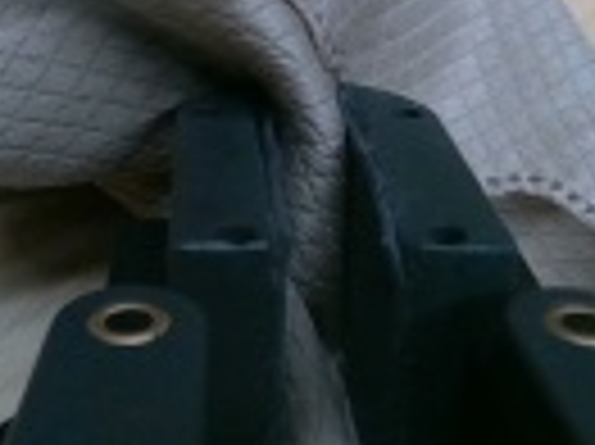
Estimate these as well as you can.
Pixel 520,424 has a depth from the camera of 7.1 centimeters.
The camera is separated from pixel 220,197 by 8.2 centimeters.
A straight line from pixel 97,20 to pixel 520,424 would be 5.1 centimeters long.
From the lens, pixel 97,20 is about 9.0 centimeters away.
